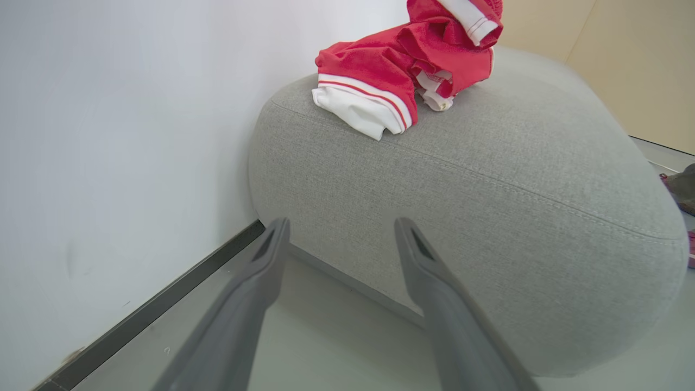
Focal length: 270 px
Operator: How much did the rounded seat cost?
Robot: I can't tell from the photo what the seat cost.
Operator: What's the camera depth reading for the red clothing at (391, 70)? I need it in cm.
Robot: 29.0
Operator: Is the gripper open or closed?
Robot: The gripper is open, with a gap between its two fingers.
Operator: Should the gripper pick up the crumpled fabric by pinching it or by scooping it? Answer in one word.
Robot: Pinching
